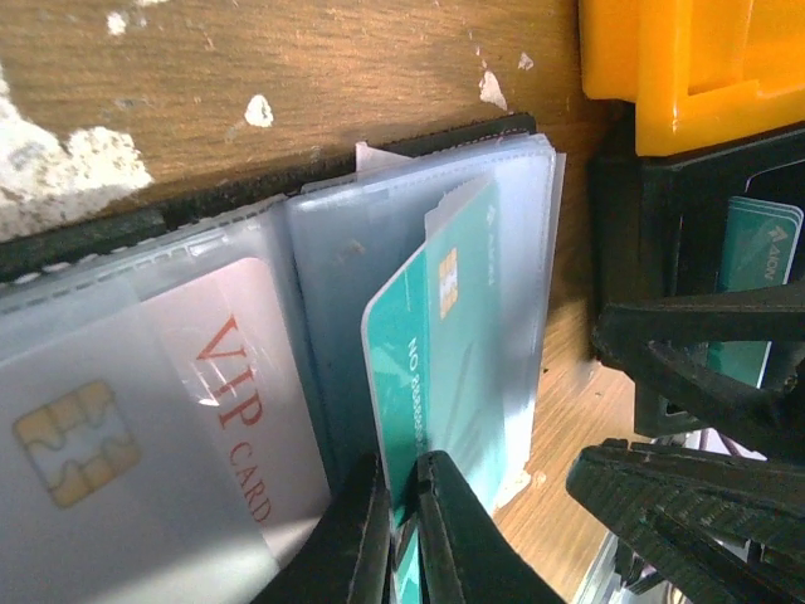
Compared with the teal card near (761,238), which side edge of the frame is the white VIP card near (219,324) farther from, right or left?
right

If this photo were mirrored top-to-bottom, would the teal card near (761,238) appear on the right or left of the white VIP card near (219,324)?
right

